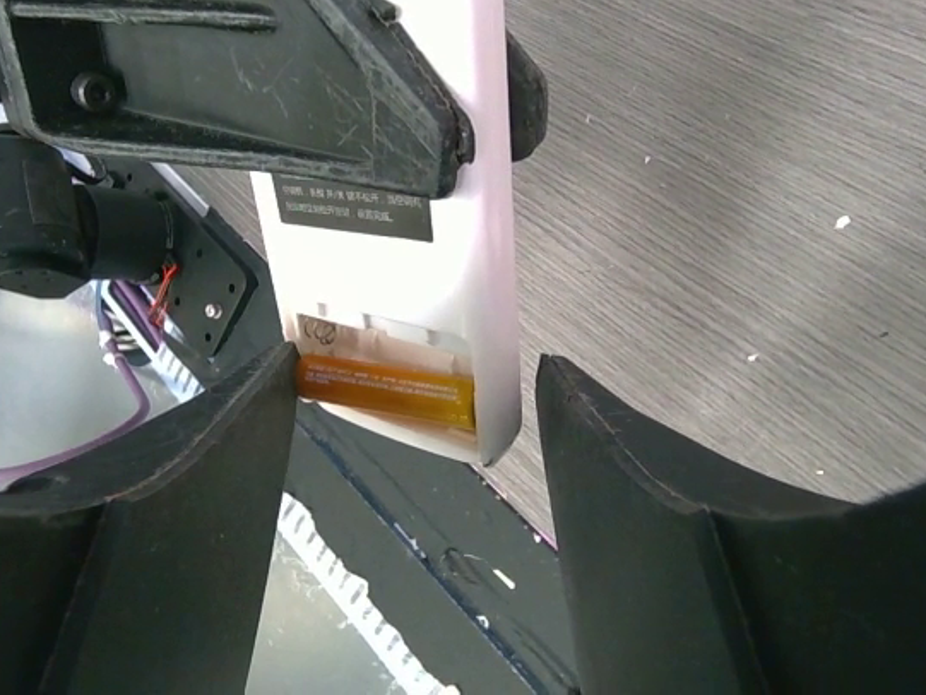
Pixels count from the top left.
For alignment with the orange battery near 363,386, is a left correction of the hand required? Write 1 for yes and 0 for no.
1

